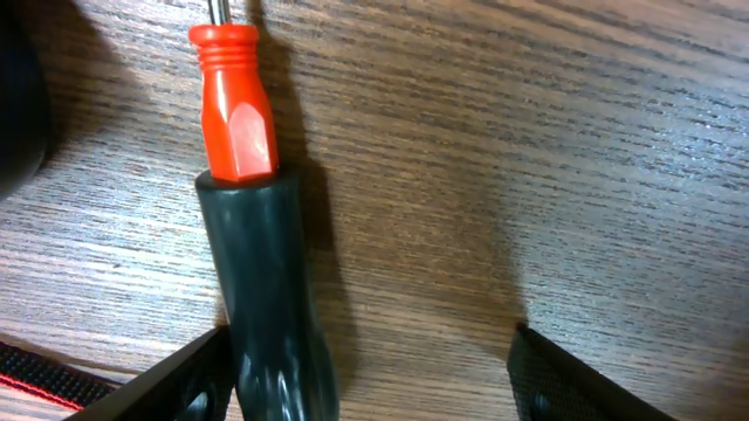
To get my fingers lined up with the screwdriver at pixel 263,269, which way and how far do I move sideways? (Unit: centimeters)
Left 1.9 cm.
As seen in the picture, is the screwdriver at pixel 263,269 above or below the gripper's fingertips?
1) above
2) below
1
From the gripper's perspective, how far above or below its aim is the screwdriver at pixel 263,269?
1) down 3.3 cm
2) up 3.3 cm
2
